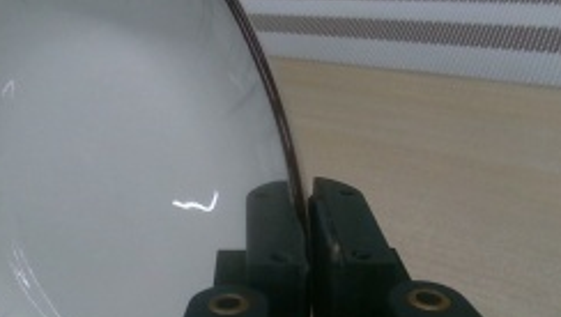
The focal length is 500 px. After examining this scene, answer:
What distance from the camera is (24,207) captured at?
0.586ft

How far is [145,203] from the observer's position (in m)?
0.159

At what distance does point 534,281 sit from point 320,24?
0.149 metres

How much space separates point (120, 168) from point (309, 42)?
0.118 metres

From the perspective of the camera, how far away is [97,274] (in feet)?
0.555

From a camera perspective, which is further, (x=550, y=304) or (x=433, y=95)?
(x=433, y=95)

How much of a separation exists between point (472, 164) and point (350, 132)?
49 mm

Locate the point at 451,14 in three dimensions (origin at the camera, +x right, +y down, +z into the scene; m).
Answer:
(0.070, -0.059, 0.213)

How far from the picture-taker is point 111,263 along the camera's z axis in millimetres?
166

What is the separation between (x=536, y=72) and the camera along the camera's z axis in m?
0.184

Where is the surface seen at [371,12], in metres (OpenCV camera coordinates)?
(0.041, -0.066, 0.234)

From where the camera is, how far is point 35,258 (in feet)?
0.591

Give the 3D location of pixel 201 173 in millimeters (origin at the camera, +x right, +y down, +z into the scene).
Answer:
(-23, 4, 143)

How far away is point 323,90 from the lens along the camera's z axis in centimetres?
22.3

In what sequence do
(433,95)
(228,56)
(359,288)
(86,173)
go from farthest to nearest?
(433,95) > (86,173) > (228,56) > (359,288)

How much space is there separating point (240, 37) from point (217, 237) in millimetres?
58

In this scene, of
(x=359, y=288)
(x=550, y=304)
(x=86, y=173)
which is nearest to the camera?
(x=359, y=288)

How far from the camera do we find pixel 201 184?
14.4 centimetres

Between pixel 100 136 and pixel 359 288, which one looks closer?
pixel 359 288

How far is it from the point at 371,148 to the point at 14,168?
0.441ft

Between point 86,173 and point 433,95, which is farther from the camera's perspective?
point 433,95

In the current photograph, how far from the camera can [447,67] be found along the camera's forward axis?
201mm
